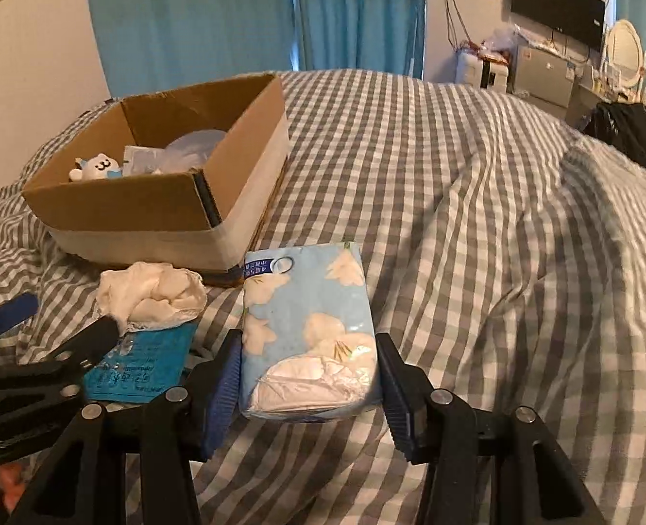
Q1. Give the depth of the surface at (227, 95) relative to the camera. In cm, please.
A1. 26.6 centimetres

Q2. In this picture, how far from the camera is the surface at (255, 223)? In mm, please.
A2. 227 millimetres

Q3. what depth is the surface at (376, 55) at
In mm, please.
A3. 1726 millimetres

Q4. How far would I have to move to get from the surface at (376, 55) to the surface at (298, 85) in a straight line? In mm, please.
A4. 1793 millimetres

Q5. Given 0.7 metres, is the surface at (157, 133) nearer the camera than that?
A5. yes

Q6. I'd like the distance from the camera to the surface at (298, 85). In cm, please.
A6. 43.4 centimetres

